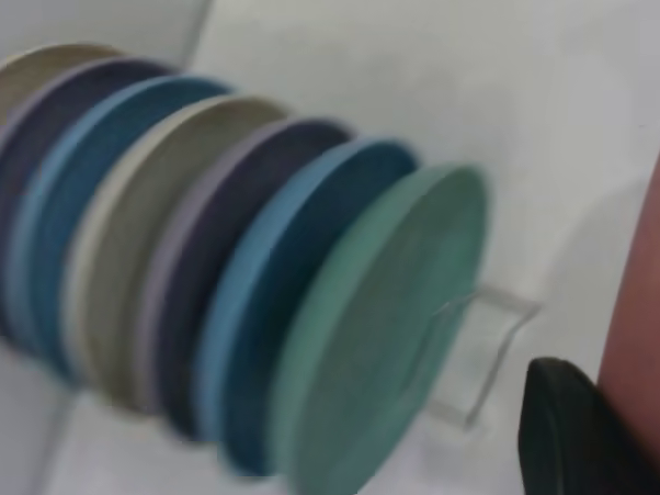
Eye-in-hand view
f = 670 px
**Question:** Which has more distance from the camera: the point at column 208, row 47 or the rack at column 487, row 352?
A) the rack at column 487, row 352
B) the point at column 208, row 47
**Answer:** B

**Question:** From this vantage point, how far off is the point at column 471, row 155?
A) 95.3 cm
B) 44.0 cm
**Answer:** B

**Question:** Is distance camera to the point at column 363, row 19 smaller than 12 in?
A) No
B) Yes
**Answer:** A

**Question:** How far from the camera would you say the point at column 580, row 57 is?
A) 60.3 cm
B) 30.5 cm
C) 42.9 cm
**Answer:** C

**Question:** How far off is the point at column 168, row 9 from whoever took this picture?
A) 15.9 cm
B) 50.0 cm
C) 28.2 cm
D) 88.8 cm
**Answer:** B

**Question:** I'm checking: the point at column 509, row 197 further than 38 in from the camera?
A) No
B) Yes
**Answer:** A

